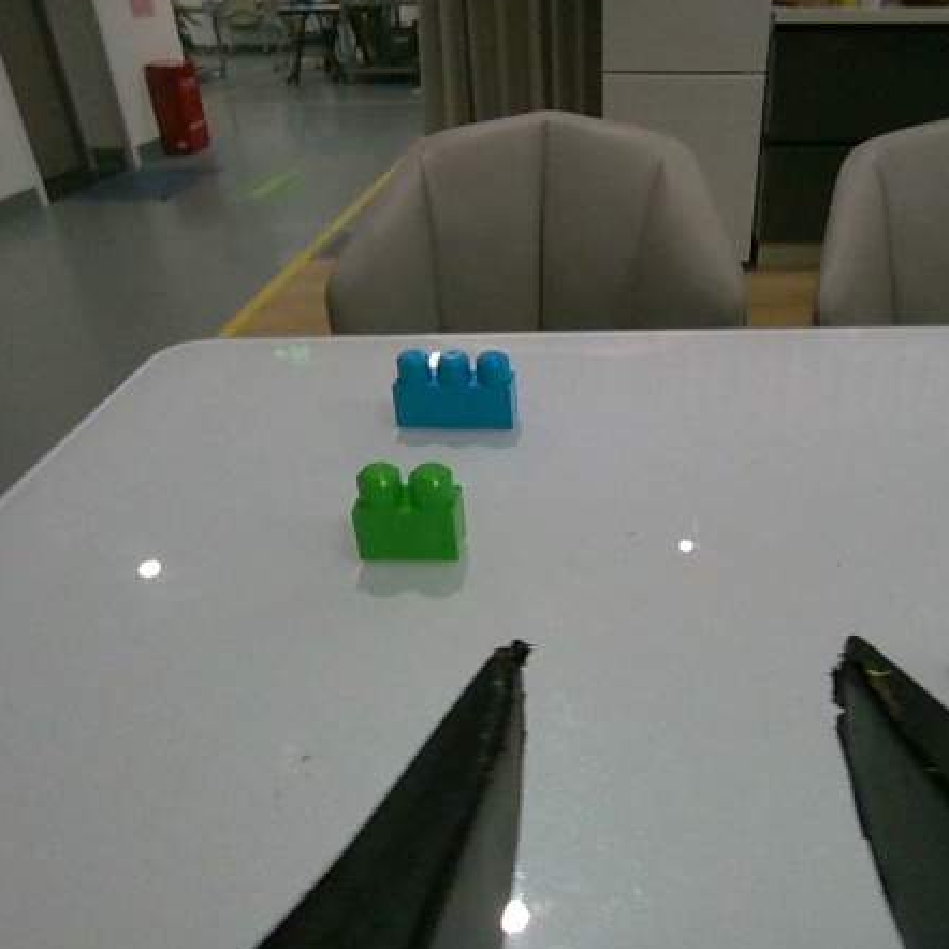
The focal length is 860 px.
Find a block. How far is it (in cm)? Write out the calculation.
Position in the image: (447, 398)
Endpoints: (393, 389), (514, 389)
Apparent size = 514 − 393 = 121 px
True size ≈ 9.7 cm
Depth = focal length × true size / apparent size = 860 × 9.7 / 121 = 68.9 cm
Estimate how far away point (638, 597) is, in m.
0.514
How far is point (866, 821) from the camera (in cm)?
9.2
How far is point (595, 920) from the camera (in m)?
0.336
